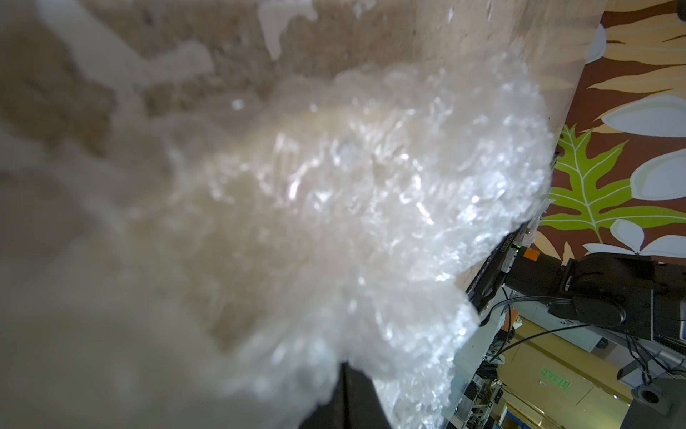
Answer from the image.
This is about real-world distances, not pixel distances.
[request] how far the spot at [130, 114] from the spot at [563, 248]
Tell me briefly.
[reply] It comes to 78.0 centimeters.
[request] Between the spot at [563, 248] and the spot at [120, 40], which is nearer the lens? Tell me briefly.
[reply] The nearer one is the spot at [120, 40].
[request] From where this photo was taken, how far away is the spot at [609, 289]? Tell me briefly.
[reply] Somewhere near 27.3 centimeters.
